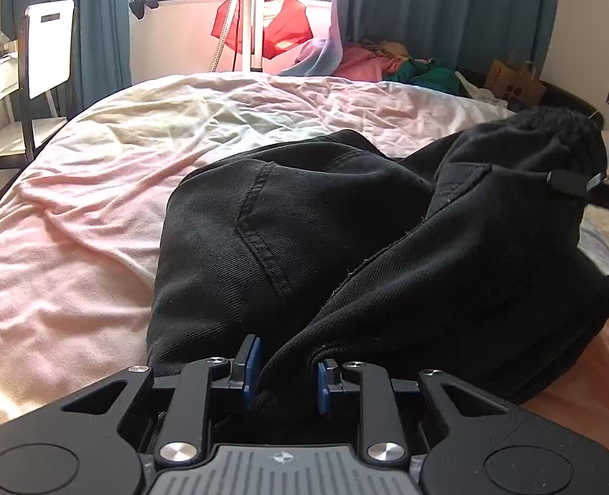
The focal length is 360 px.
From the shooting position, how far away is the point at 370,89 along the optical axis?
0.70 meters

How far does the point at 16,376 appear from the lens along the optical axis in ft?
0.56

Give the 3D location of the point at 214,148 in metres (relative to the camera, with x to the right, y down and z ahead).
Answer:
(-0.113, -0.128, 0.430)

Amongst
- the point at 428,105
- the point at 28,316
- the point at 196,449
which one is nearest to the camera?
the point at 196,449

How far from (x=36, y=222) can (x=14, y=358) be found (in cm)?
16.1

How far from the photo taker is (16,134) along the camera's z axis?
1.09 meters

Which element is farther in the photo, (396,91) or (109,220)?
(396,91)

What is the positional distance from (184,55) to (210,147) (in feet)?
4.69

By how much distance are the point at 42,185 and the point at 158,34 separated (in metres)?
1.50

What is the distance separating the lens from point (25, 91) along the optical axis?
826 millimetres

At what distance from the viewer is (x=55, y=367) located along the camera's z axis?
18.6 cm

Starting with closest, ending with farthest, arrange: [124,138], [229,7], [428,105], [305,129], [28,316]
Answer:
1. [28,316]
2. [124,138]
3. [305,129]
4. [428,105]
5. [229,7]

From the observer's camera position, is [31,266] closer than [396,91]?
Yes

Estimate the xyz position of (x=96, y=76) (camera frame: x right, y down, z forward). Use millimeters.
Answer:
(-1010, -865, 1376)

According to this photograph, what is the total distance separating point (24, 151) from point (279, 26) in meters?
1.08

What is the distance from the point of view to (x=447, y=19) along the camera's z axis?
56.57 inches

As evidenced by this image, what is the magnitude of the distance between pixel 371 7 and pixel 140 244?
1606 mm

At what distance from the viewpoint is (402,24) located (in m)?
1.46

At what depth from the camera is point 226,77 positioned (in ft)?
1.98

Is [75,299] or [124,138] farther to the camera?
[124,138]

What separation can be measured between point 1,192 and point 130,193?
1.77m

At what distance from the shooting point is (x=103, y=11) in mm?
1191

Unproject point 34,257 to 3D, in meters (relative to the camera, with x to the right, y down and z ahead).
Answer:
(-0.242, 0.006, 0.251)
